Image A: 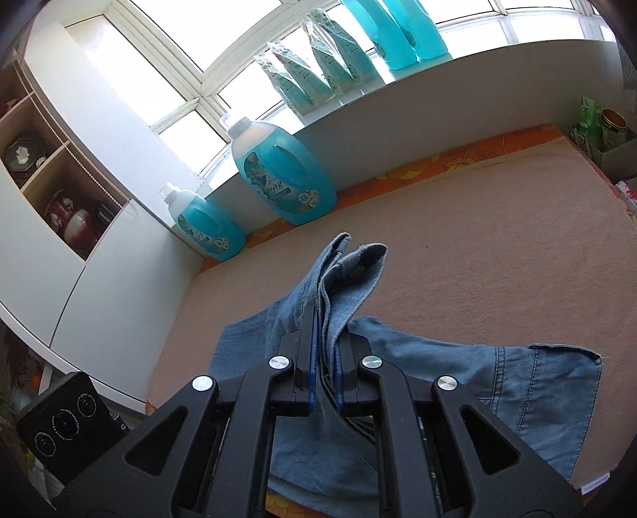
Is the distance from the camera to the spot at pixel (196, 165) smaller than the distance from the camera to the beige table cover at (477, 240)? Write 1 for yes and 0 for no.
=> 0
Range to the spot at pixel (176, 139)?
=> 97.0 cm
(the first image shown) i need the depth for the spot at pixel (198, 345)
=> 53.4 cm
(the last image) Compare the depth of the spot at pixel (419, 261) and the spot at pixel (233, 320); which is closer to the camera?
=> the spot at pixel (419, 261)
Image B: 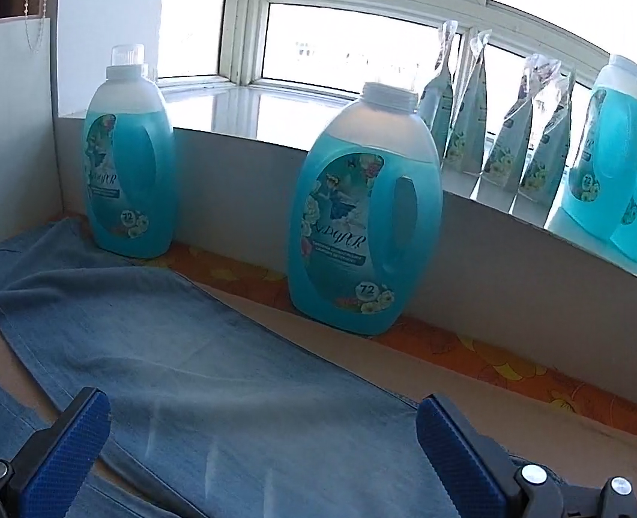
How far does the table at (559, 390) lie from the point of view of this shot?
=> 43.5 cm
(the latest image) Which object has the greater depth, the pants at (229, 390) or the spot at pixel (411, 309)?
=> the spot at pixel (411, 309)
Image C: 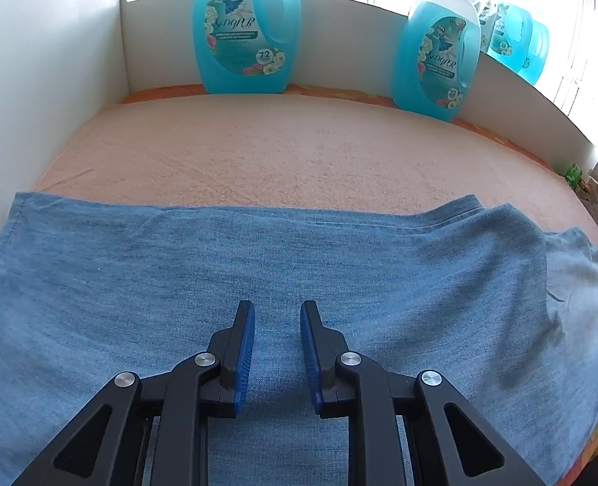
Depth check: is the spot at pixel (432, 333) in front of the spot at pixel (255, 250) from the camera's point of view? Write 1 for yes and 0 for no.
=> 1
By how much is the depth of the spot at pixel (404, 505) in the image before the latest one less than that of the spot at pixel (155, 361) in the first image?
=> 36.9 cm
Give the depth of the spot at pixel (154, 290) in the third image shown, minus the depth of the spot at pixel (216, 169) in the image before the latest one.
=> -36.9 cm
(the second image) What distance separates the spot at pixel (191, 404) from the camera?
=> 31.1 cm
